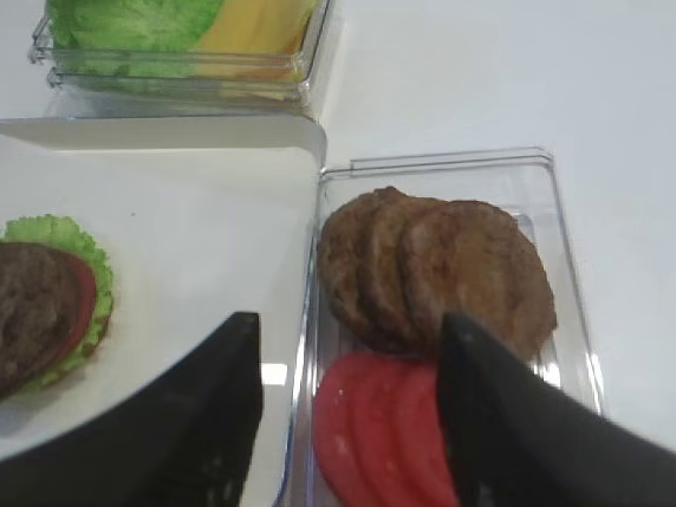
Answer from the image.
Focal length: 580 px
(1) Give the depth of point (112, 41) relative to the camera.
Solution: Roughly 17 in from the viewpoint.
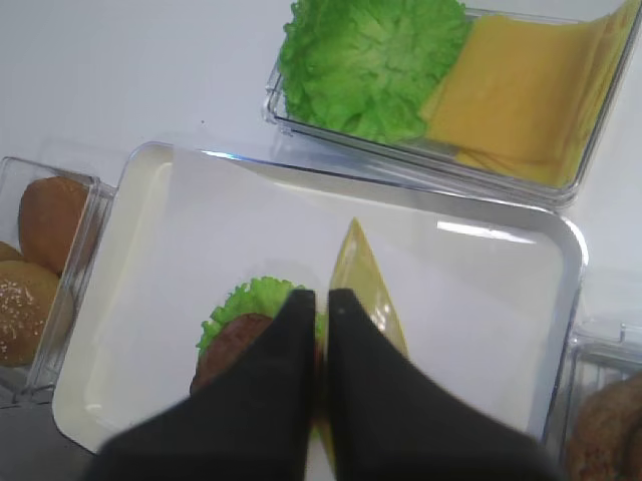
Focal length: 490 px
(2) Give the depth of point (54, 67) relative to the camera.
Solution: Roughly 21 in from the viewpoint.
